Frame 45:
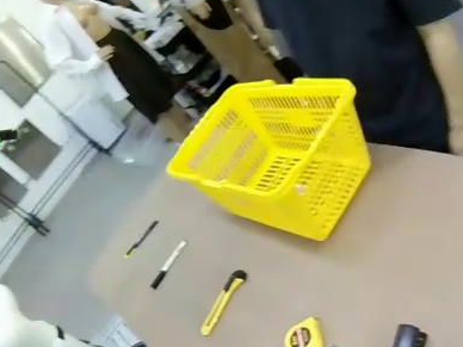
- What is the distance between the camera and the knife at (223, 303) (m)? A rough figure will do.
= 0.8
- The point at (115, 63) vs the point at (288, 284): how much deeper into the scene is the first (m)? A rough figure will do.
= 1.6
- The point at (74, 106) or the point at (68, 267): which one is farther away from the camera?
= point at (74, 106)
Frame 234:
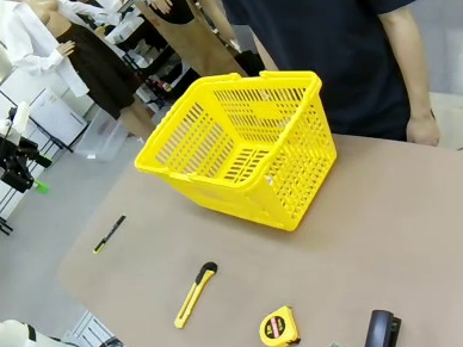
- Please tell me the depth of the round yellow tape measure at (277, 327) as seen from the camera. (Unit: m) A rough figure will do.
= 0.7
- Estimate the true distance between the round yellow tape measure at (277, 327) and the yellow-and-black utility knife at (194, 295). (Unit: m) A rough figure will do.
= 0.2
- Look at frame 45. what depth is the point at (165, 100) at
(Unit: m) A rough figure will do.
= 2.6
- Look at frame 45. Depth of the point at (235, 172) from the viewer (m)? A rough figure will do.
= 1.0
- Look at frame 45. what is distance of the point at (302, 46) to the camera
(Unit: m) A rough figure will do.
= 0.9
